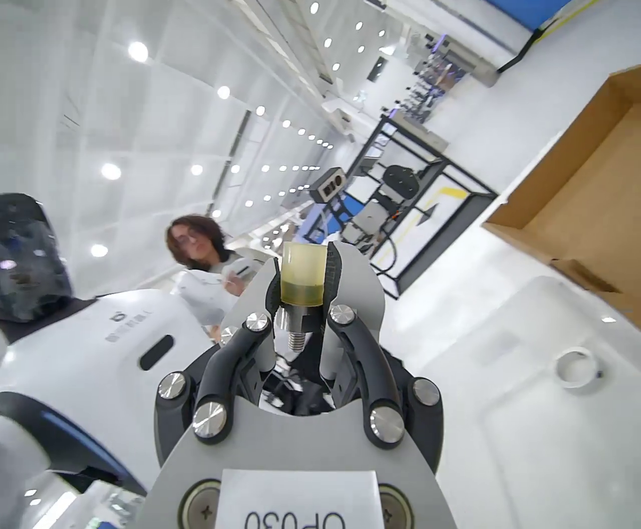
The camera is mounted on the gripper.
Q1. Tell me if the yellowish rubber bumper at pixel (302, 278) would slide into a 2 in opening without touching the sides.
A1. Yes.

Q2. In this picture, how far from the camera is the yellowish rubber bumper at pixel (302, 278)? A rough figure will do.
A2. 5 in.

